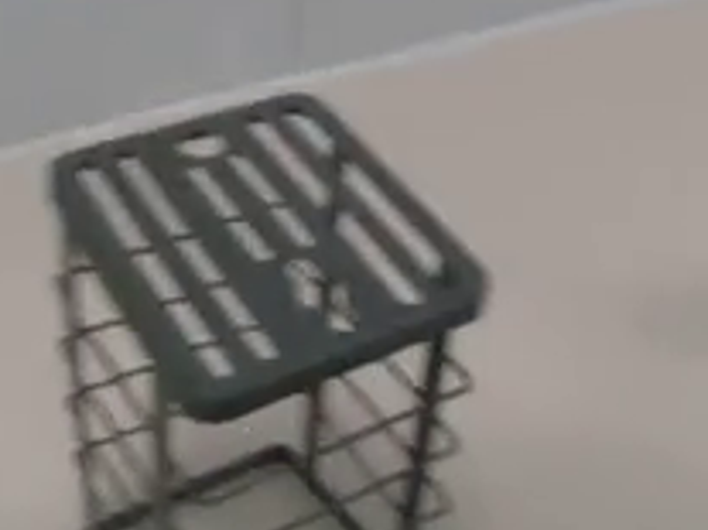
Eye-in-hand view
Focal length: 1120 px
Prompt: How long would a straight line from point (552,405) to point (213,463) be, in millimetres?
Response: about 189 mm

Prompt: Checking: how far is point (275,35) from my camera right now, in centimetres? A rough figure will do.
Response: about 88 cm

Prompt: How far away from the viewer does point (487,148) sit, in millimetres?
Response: about 861 mm

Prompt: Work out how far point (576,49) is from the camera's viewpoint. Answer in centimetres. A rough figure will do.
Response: about 102 cm

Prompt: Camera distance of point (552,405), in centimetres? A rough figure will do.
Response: about 62 cm

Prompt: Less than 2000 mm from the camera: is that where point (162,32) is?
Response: yes

